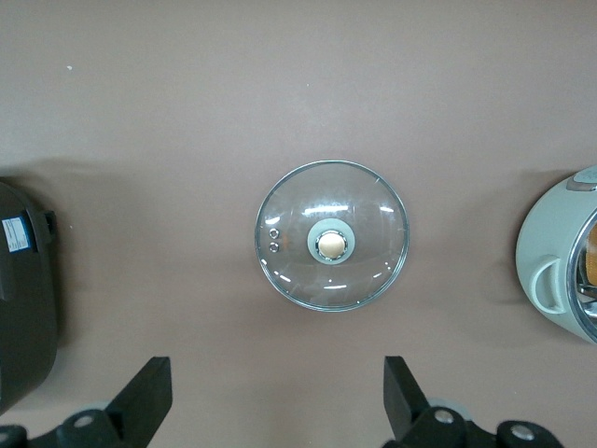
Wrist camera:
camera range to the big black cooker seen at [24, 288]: 20 inches.
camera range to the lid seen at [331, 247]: 21 inches.
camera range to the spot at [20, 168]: 22 inches.
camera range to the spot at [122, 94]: 21 inches.
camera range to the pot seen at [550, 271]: 18 inches.
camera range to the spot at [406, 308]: 23 inches.
